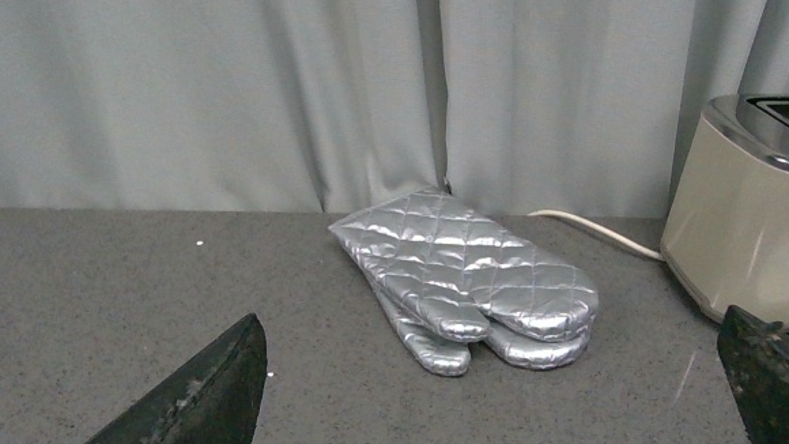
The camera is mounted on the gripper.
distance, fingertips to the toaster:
430 mm
